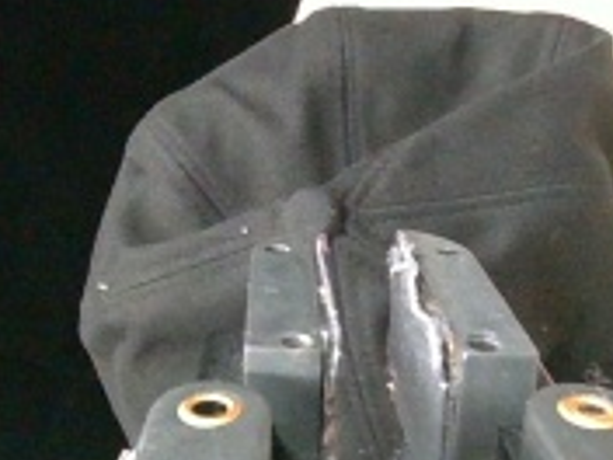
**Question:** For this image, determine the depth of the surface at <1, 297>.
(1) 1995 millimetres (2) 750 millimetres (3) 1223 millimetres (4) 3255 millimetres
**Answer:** (3) 1223 millimetres

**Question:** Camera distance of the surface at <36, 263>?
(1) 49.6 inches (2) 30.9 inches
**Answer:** (1) 49.6 inches

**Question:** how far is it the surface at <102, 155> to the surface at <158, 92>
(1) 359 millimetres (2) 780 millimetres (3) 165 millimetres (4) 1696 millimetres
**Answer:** (3) 165 millimetres

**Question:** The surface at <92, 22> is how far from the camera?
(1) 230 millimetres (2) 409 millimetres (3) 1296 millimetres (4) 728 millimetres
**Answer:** (3) 1296 millimetres

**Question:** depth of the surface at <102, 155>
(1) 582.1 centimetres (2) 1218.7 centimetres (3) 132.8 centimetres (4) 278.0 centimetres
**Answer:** (3) 132.8 centimetres

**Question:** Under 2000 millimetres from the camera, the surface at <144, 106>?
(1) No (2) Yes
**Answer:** (2) Yes

